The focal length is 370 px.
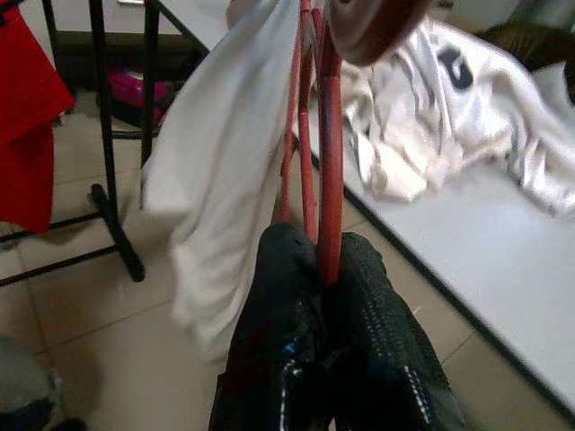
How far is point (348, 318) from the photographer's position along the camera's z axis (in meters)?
0.06

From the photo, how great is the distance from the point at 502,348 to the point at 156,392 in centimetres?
76.8

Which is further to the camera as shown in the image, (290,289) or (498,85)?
(498,85)

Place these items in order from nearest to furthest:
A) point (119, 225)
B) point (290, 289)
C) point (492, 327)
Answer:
point (290, 289) < point (492, 327) < point (119, 225)

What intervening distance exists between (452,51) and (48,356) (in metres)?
0.96

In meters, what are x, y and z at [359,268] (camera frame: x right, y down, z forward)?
(0.014, 0.011, 0.071)

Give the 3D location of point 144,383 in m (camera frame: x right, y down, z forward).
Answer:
(-0.322, 0.385, 0.827)

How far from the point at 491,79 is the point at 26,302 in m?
1.02

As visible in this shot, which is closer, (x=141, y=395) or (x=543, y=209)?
(x=543, y=209)

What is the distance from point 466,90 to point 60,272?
963 mm

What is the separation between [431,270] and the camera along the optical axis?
0.32 m

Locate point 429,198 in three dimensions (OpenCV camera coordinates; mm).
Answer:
(155, -16, 394)

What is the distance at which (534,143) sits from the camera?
1.583 feet

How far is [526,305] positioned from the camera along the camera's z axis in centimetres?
32.7

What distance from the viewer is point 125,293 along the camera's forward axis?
0.93 metres

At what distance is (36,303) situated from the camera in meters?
0.85

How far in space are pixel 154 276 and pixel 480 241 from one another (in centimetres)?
83.6

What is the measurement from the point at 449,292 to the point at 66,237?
3.228ft

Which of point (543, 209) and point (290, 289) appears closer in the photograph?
point (290, 289)

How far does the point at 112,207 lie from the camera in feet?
3.34

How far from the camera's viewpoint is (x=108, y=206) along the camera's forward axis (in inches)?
40.31

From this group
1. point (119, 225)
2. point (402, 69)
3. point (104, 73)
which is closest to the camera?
point (402, 69)

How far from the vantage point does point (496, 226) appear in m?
0.40
